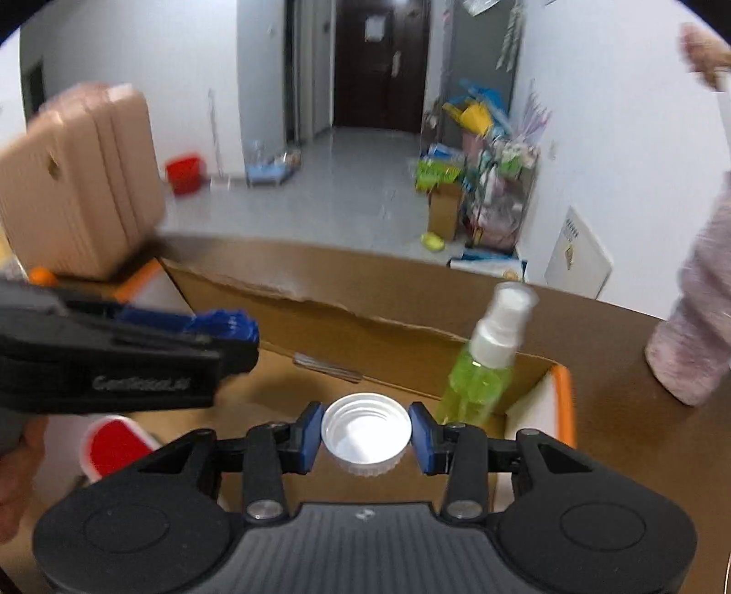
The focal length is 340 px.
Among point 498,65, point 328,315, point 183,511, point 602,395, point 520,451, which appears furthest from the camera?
point 498,65

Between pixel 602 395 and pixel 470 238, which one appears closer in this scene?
pixel 602 395

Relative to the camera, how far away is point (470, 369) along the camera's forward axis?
0.18 meters

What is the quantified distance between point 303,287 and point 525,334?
9.31 inches

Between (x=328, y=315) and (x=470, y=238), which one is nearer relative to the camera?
(x=328, y=315)

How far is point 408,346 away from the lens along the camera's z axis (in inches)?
9.05

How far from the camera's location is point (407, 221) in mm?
2079

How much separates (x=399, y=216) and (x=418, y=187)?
456 mm

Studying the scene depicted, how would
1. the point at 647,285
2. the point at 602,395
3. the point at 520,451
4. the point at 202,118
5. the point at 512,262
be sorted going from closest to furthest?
1. the point at 520,451
2. the point at 602,395
3. the point at 647,285
4. the point at 512,262
5. the point at 202,118

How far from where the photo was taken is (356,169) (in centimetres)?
277.5

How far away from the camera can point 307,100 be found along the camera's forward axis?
3125 mm

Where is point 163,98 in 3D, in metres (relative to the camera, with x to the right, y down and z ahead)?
(-1.671, -1.881, 1.939)

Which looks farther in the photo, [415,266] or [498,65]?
[498,65]

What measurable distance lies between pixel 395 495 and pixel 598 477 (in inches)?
6.48

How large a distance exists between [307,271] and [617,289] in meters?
0.81

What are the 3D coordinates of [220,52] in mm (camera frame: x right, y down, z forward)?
(-1060, -1993, 1692)

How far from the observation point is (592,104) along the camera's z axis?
0.82 meters

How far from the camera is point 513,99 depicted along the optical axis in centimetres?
192.4

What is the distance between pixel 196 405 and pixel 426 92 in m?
4.54

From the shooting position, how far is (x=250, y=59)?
189.5cm

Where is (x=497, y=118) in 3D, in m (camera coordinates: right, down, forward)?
(0.794, -1.269, 1.678)

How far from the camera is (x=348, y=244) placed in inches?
73.13

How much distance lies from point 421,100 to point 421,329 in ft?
14.55
